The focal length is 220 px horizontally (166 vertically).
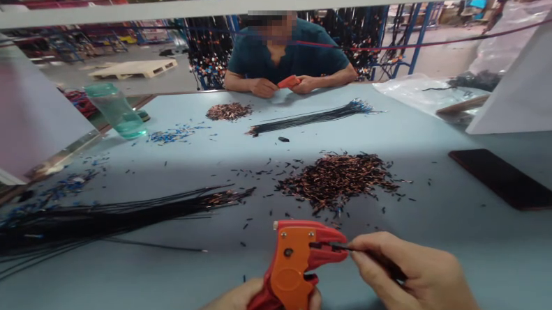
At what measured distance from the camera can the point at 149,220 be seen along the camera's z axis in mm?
373

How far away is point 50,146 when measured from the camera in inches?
20.70

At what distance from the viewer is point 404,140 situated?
19.50 inches

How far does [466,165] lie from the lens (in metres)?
0.410

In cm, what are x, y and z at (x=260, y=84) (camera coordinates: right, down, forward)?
(-4.9, -30.5, 68.8)

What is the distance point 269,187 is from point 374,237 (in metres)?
0.230

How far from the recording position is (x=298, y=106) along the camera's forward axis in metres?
0.694

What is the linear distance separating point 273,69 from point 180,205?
0.757m

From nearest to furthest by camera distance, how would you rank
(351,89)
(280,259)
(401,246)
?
(401,246) → (280,259) → (351,89)

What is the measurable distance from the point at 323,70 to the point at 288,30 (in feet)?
0.745

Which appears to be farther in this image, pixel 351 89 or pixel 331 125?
pixel 351 89

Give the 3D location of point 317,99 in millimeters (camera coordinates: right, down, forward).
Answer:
(142, -254, 727)

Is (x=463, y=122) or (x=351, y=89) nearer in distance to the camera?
(x=463, y=122)

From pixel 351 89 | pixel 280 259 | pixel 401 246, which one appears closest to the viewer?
pixel 401 246

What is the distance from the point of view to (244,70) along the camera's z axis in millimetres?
881

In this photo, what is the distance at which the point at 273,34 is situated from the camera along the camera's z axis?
72.0 cm

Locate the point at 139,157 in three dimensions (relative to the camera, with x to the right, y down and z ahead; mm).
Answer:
(-320, 4, 536)

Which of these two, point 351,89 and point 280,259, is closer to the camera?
point 280,259

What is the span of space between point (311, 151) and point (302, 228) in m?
0.298

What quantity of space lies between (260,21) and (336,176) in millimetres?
715

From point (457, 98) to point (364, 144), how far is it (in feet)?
1.278

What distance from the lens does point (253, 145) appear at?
0.535m

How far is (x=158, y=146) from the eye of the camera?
0.566 m
